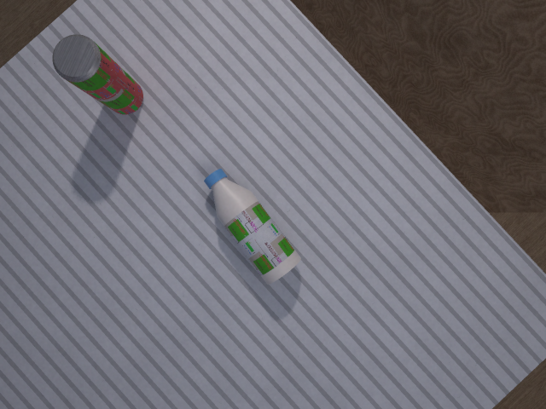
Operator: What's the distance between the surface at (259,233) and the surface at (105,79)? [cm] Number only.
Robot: 26
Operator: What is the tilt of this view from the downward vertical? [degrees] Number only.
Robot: 2
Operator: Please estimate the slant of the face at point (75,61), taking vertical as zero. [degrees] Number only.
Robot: 90
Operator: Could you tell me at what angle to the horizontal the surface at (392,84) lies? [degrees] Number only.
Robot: 90
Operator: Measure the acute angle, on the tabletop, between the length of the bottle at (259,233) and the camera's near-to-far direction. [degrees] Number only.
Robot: 35
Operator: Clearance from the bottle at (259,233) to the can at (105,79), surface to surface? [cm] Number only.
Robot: 15
